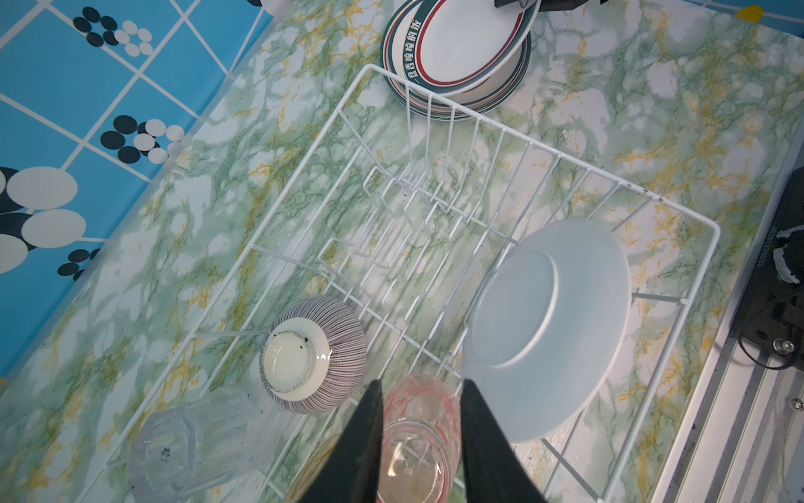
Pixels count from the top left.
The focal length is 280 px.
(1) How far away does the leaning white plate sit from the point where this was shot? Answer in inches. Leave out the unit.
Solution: 7.4
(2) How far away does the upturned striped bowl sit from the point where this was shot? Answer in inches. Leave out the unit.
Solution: 10.6
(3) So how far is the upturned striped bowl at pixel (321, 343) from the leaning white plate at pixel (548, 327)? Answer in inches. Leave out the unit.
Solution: 7.9
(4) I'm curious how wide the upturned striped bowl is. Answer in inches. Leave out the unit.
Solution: 4.0
